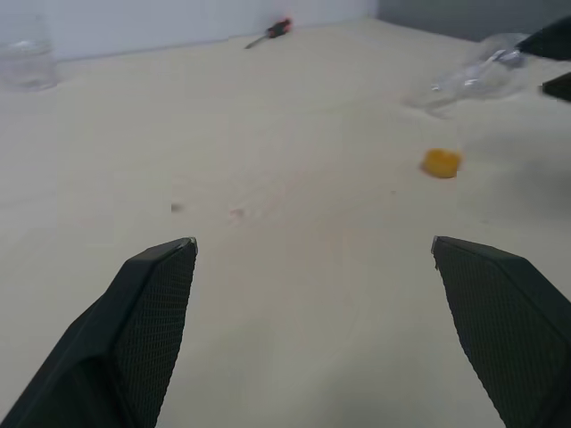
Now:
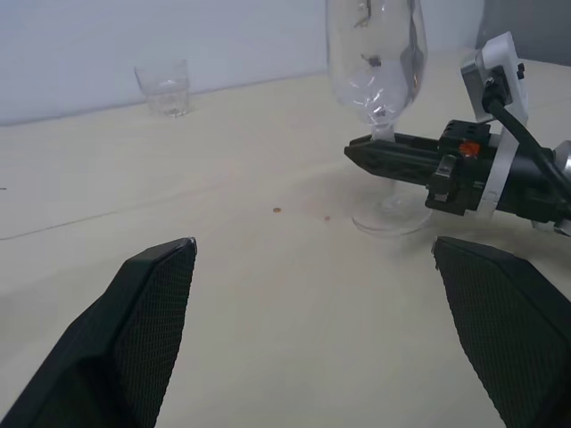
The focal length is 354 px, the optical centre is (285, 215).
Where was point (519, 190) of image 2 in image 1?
moved
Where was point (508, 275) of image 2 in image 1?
on the gripper
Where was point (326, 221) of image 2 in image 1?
[237, 217]
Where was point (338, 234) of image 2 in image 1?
[252, 232]
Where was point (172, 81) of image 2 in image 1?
[28, 43]
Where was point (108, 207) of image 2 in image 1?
out of view
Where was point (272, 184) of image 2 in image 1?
[168, 173]
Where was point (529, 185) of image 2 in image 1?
moved
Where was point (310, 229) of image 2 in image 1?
[218, 229]
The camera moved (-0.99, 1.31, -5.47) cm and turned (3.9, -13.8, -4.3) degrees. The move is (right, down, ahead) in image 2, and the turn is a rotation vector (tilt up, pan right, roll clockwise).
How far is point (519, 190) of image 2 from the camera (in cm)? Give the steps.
In image 1: it moved, so can't triangulate
Estimated depth ≈ 21.8 cm
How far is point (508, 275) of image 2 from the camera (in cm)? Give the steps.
In image 1: it moves with the camera, so can't triangulate
Estimated depth ≈ 7.2 cm
